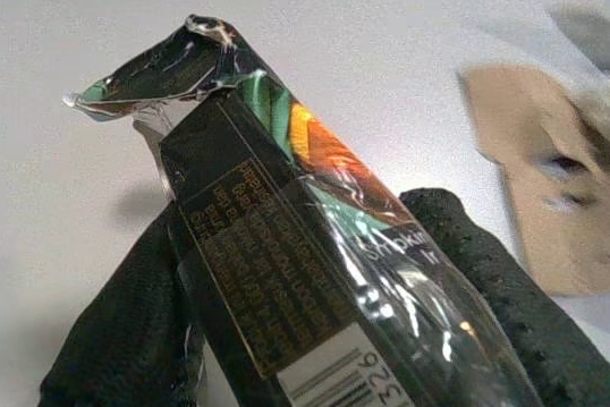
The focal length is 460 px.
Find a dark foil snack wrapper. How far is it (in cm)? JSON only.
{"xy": [353, 341], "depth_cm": 5.6}
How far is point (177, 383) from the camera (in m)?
0.066
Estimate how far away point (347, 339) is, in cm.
5.6
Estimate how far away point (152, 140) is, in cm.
8.7
